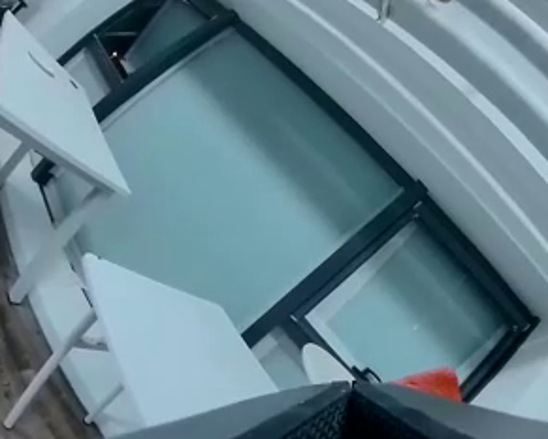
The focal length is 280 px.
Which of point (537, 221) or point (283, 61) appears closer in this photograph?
point (537, 221)

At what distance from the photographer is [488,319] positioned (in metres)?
1.036

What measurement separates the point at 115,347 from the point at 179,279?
37.49 inches

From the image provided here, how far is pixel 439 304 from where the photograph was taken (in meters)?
1.112

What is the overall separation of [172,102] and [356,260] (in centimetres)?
141.1

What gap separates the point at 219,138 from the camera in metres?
1.546

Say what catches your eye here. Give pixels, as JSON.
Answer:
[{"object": "watermelon slice", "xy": [432, 379]}]

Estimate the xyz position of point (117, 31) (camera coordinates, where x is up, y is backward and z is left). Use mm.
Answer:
(1501, -2052, 1324)

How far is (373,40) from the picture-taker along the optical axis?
1136 millimetres

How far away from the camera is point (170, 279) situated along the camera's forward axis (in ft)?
4.627

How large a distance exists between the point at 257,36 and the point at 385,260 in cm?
154.4

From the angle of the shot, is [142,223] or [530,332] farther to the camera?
[142,223]

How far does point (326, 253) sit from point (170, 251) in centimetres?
78.2

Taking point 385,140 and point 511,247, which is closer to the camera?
point 511,247

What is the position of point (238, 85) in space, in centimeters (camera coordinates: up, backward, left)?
(77.4, -161.7, 22.8)

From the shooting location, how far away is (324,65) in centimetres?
125.6

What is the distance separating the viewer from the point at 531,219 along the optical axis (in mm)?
877

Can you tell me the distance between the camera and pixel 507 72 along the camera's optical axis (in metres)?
0.677
